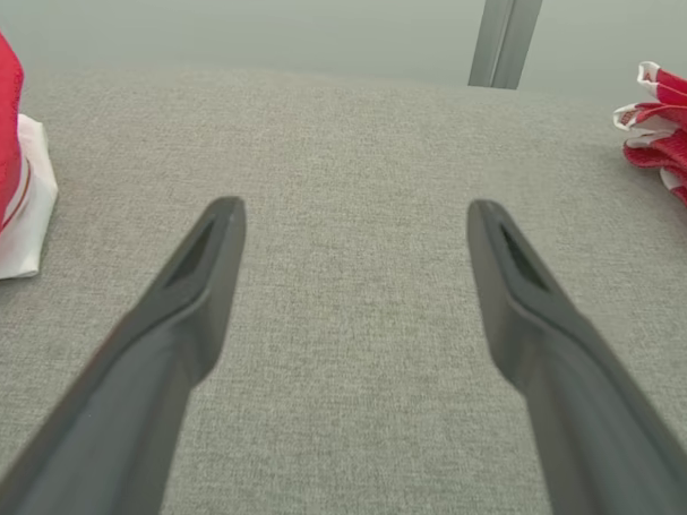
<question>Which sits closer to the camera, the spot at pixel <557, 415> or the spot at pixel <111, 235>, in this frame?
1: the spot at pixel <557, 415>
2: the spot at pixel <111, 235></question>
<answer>1: the spot at pixel <557, 415></answer>
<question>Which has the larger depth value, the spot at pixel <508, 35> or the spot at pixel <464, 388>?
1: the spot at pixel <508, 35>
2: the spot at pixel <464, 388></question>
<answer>1: the spot at pixel <508, 35></answer>
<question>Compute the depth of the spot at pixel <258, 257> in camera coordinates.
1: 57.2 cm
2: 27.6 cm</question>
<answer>2: 27.6 cm</answer>
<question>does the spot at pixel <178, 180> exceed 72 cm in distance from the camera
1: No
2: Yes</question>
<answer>1: No</answer>
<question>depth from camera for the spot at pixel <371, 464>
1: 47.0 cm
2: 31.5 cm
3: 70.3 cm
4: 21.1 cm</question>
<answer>4: 21.1 cm</answer>
